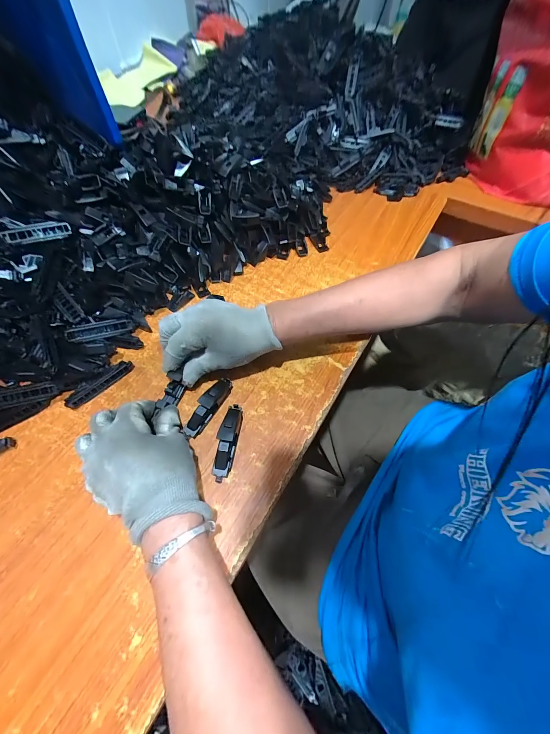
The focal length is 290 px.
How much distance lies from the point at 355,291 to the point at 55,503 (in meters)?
0.382

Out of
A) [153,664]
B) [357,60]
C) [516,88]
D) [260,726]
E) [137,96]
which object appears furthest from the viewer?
[137,96]

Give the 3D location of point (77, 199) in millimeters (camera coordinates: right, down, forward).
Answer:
(-265, -225, 389)

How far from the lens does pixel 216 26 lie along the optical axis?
0.767 metres

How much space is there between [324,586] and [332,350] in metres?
0.280

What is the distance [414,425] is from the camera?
1.370 feet

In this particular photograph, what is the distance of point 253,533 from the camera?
27.7cm

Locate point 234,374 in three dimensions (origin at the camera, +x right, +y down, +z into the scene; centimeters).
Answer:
(-5.1, 1.0, 36.4)

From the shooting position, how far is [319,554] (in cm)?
34.6

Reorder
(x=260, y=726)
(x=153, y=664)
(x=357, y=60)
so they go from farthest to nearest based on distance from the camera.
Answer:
(x=357, y=60) > (x=153, y=664) > (x=260, y=726)

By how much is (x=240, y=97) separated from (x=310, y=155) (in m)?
0.253

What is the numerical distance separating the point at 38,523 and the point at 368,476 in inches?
14.84

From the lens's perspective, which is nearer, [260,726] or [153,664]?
[260,726]

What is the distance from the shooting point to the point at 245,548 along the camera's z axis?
0.271 m

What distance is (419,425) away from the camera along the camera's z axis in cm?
41.1

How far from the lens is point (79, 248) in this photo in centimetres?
38.0

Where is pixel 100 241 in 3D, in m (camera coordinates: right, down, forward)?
(-0.229, -0.165, 0.382)

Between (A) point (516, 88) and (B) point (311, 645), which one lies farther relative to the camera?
(A) point (516, 88)

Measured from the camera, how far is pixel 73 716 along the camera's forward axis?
0.711 ft

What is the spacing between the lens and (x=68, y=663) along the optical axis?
23.2 centimetres

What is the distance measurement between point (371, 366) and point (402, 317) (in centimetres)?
33.7

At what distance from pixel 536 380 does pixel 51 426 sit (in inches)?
18.81
